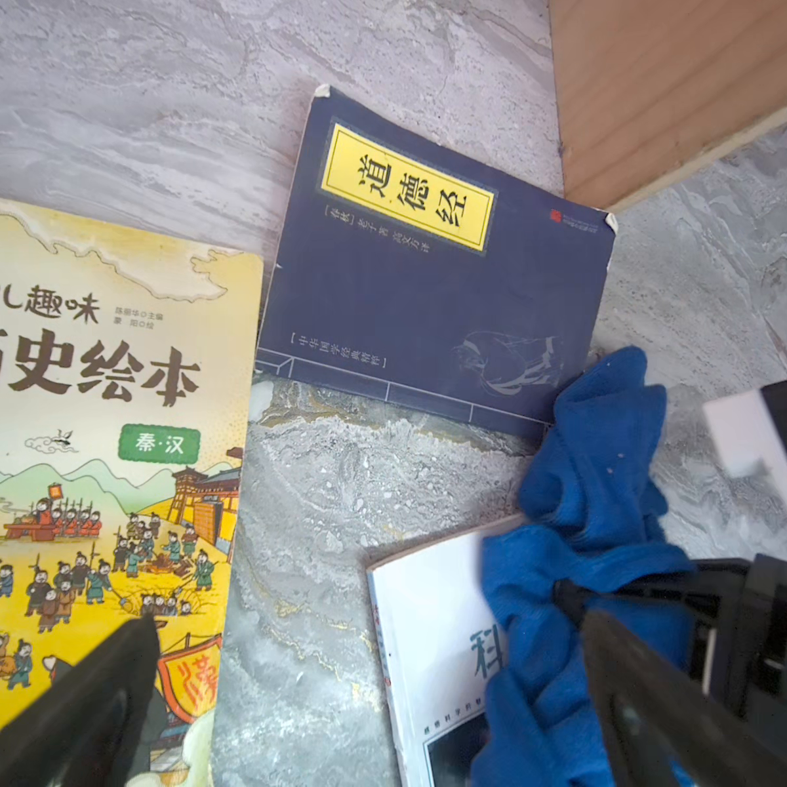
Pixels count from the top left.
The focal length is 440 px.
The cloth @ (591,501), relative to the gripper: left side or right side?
Going by the photo, right.

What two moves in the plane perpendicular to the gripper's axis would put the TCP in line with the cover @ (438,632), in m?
To line the gripper up with the cover @ (438,632) in its own frame, it should move 0.034 m to the right and 0.116 m down.

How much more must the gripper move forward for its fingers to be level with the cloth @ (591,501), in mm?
Around 106 mm forward.

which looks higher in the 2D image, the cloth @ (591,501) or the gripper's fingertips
The cloth @ (591,501) is higher in the 2D image.

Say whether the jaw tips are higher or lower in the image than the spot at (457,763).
The jaw tips are higher in the image.

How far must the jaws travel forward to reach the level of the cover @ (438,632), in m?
Approximately 0.084 m.

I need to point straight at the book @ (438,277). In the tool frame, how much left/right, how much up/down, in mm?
Aligning the claw with the book @ (438,277) in the gripper's own frame takes 36 mm to the right and 31 mm up.

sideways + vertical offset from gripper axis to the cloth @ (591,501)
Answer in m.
Go 0.108 m to the right and 0.056 m down.

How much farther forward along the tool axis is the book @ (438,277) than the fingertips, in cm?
16.9 cm.

